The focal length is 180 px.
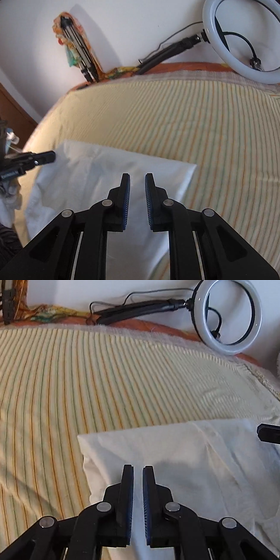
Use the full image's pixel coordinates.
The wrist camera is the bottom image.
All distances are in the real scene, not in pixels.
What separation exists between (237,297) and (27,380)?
53.6 centimetres

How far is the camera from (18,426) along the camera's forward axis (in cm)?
13.5

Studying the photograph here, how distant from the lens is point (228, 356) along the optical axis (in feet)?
1.43

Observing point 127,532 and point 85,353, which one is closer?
point 127,532

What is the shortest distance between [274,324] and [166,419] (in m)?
0.64

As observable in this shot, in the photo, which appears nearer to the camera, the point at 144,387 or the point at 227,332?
the point at 144,387

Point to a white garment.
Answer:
[198,462]

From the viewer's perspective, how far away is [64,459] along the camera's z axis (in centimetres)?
13.4

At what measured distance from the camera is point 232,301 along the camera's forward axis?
1.262 ft

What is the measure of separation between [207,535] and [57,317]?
1.234 ft

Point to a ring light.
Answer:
[230,315]

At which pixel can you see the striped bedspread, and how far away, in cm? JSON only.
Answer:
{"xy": [1, 421], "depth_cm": 13.1}

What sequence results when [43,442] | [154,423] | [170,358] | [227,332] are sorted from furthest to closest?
1. [227,332]
2. [170,358]
3. [154,423]
4. [43,442]

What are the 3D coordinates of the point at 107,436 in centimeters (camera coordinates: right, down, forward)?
(-2.6, 1.4, 14.8)

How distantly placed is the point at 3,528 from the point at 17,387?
137mm

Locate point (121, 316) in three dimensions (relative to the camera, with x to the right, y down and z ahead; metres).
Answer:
(-0.035, -0.199, 0.312)

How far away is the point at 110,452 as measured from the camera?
0.457 ft

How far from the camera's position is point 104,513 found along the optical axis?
0.07 m

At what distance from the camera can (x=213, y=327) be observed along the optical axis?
438 mm

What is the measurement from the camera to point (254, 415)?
28.7cm
